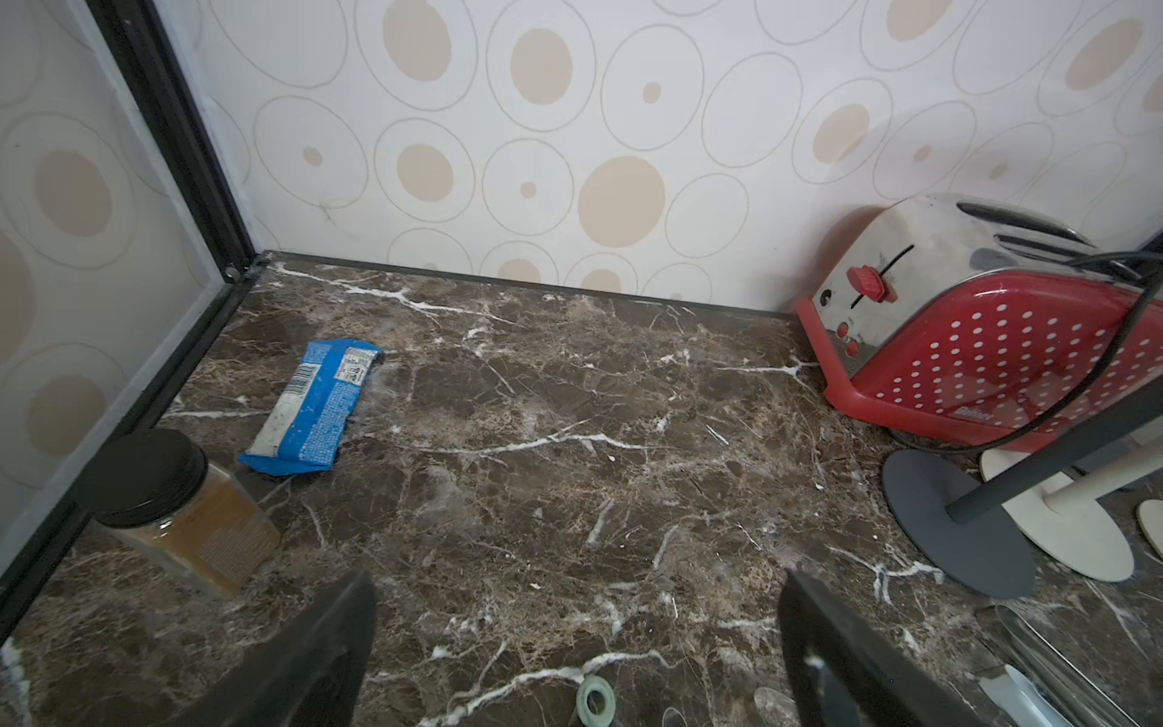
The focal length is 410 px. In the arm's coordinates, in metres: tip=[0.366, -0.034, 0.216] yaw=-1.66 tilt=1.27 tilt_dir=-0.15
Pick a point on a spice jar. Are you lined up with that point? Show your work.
Spice jar: pixel (171, 503)
Where the gripper would land if lowered vertically: (510, 717)
Error right in the image: about -0.173 m
Error up in the image: about 0.061 m
Image right, in the arm's axes = (cos(yaw), sin(yaw)) = (cos(-1.66), sin(-1.66)) = (-0.089, -0.996)
Image up, in the arm's axes = (-sin(yaw), cos(yaw)) = (0.996, -0.089)
Move = error right * image right + error up * image up = -0.173 * (-0.089, -0.996) + 0.061 * (0.996, -0.089) = (0.076, 0.167) m
Goal = tip + move = (0.366, -0.034) + (0.076, 0.167) = (0.442, 0.133) m
Length of the move = sqrt(0.076^2 + 0.167^2) = 0.183 m
Lined up (within 0.02 m)? 0.183 >= 0.02, so no
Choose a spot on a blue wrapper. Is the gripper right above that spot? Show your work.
Blue wrapper: pixel (296, 443)
Where the gripper would land if lowered vertically: (510, 717)
Error right in the image: about -0.179 m
Error up in the image: about 0.147 m
Image right, in the arm's axes = (cos(yaw), sin(yaw)) = (cos(-1.66), sin(-1.66)) = (-0.089, -0.996)
Image up, in the arm's axes = (-sin(yaw), cos(yaw)) = (0.996, -0.089)
Move = error right * image right + error up * image up = -0.179 * (-0.089, -0.996) + 0.147 * (0.996, -0.089) = (0.162, 0.165) m
Goal = tip + move = (0.366, -0.034) + (0.162, 0.165) = (0.528, 0.131) m
Length of the move = sqrt(0.162^2 + 0.165^2) = 0.231 m
Lined up (within 0.02 m)? 0.231 >= 0.02, so no
